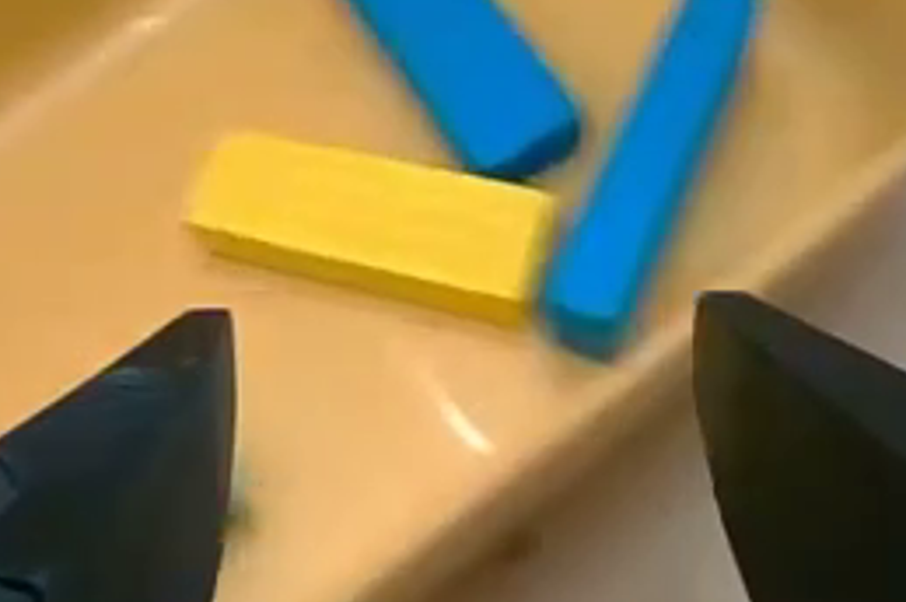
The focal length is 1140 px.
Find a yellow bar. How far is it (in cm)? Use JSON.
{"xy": [369, 218], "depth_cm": 22.8}
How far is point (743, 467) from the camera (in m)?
0.090
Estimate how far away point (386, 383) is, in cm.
22.3
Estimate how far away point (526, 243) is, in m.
0.218
